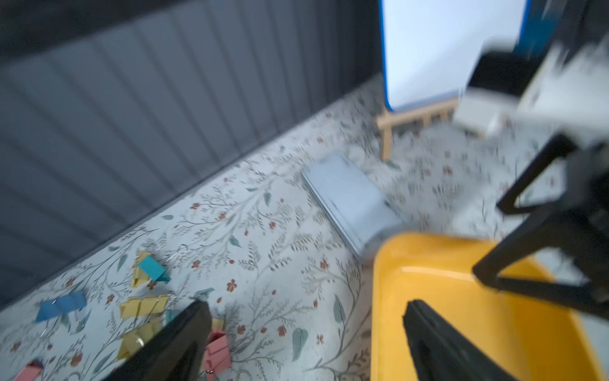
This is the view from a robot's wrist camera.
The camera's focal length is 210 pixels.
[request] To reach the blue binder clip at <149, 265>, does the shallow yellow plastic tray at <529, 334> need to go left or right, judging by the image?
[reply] Left
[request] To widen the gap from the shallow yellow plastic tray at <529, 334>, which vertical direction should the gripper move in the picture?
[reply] Up
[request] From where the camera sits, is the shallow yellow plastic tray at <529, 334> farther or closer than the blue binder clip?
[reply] Closer
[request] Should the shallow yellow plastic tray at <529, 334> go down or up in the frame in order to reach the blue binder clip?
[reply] Up
